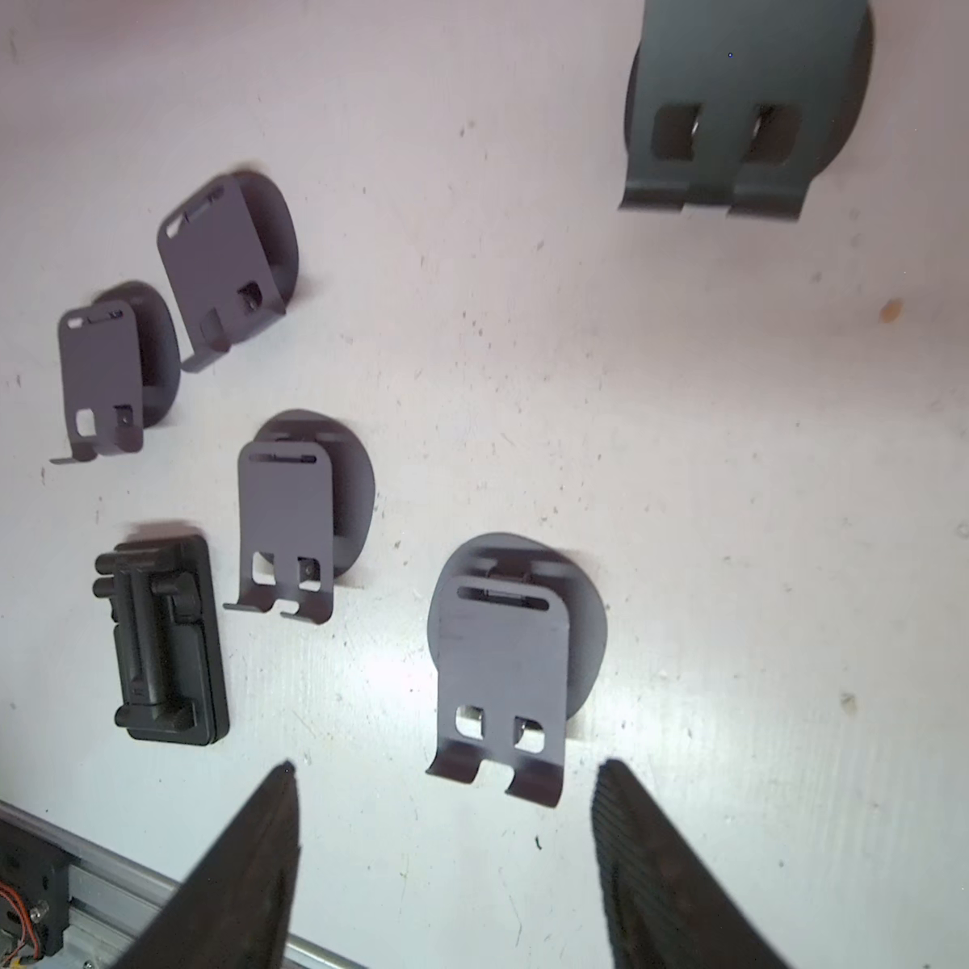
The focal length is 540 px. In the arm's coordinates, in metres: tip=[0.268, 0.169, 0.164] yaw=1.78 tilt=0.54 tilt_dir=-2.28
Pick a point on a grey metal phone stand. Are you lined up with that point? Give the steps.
Grey metal phone stand: at (518, 617)
Where the gripper would land: (579, 590)
Gap right in the picture ≈ -0.024 m
Gap up in the picture ≈ -0.010 m
Picture right, in the arm's axes = (cos(yaw), sin(yaw)) = (cos(1.78), sin(1.78)) = (-0.208, 0.978)
Picture up, in the arm's axes = (-sin(yaw), cos(yaw)) = (-0.978, -0.208)
Move = gap right * picture right + gap up * picture up = -0.024 * (-0.208, 0.978) + (-0.010) * (-0.978, -0.208) = (0.015, -0.021) m
Goal = tip + move = (0.268, 0.169) + (0.015, -0.021) = (0.283, 0.148) m
Distance to move = sqrt(0.015^2 + (-0.021)^2) = 0.026 m
Lined up (within 0.02 m)? 0.026 >= 0.02, so no
